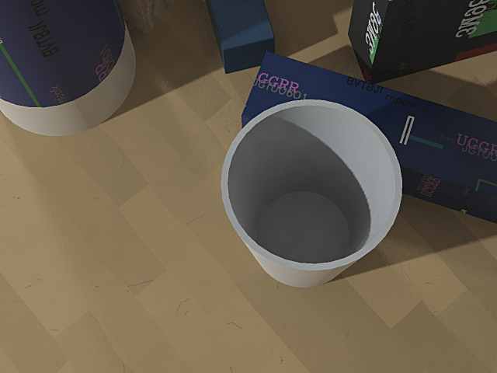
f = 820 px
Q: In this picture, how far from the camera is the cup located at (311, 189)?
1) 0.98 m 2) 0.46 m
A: 2
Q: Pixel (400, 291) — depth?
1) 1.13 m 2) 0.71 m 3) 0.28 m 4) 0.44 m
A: 4
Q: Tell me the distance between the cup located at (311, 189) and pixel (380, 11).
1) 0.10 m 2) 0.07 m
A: 1
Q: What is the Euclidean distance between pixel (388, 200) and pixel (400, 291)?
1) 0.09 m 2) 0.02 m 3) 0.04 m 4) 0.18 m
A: 1
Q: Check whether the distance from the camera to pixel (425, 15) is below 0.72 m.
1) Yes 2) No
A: 1
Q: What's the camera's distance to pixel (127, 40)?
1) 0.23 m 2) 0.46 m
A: 2
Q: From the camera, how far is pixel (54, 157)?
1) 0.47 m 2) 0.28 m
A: 1
